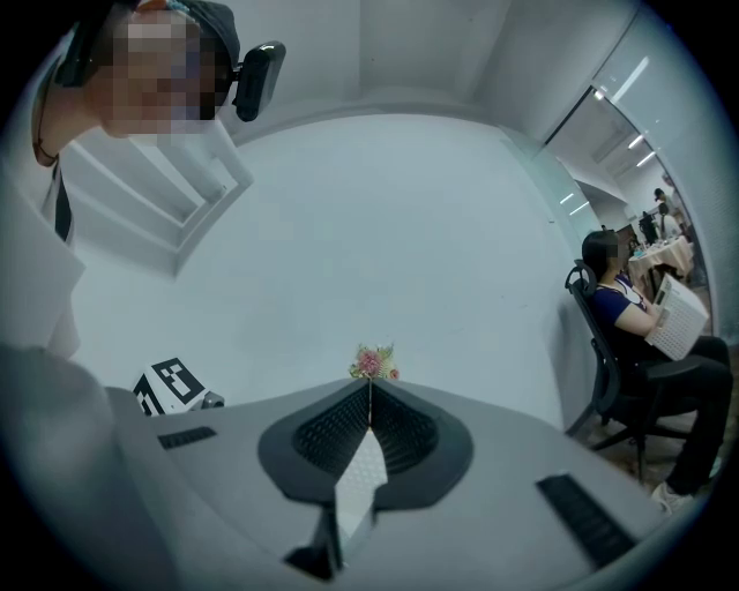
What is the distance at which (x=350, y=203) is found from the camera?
0.726 meters

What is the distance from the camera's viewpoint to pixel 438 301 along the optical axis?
65.0 cm

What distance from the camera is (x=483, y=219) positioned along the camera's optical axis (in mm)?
762

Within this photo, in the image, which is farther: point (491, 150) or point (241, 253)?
point (491, 150)

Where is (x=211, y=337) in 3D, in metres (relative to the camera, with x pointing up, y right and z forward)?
(-0.189, -0.662, 0.561)

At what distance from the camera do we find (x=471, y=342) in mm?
622

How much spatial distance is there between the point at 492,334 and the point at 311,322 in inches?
28.59

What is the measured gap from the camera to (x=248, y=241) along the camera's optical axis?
0.659 metres

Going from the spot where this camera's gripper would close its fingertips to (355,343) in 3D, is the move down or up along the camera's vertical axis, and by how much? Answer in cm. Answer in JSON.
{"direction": "down", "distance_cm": 12.8}

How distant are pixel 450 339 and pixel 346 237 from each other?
0.576m

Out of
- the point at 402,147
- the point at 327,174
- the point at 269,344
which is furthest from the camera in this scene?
the point at 402,147

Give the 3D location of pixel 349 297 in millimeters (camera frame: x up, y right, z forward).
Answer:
(-19, -81, 633)

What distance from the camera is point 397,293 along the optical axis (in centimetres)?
64.7

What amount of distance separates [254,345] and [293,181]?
0.776 meters

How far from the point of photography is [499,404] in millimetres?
565

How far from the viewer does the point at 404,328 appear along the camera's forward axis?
2.033 feet

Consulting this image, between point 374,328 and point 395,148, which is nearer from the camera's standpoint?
point 374,328

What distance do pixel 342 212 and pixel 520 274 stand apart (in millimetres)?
899

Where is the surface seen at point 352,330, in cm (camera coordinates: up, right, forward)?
(-13.7, -6.6, 60.6)

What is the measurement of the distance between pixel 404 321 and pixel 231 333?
2.231 feet

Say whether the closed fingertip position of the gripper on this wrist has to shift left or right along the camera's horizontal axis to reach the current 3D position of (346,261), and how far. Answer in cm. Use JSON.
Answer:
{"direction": "left", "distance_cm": 8.8}

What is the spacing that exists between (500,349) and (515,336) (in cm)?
10.7

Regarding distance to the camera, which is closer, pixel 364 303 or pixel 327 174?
pixel 364 303

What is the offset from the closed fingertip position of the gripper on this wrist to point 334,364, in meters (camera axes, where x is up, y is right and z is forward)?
(-0.199, -0.123, 0.470)

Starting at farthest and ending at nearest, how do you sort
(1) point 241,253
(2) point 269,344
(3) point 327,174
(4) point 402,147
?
(4) point 402,147 > (3) point 327,174 > (1) point 241,253 > (2) point 269,344

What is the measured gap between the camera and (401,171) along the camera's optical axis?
79.7 cm

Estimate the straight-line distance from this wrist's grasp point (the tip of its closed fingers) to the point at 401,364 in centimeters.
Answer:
53.7
